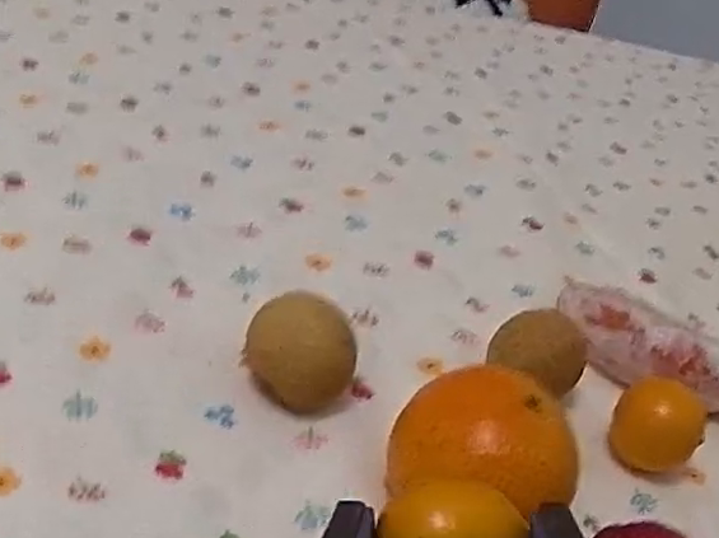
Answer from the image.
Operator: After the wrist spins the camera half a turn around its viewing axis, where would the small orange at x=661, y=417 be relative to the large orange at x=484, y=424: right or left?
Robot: Left
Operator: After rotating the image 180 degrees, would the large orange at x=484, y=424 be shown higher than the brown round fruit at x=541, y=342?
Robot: Yes
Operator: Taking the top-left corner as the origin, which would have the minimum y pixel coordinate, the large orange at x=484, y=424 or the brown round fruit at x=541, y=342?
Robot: The brown round fruit
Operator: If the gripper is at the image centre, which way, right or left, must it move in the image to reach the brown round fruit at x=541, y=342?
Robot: Right
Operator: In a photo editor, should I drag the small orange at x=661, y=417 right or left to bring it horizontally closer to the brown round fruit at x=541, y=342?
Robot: Left
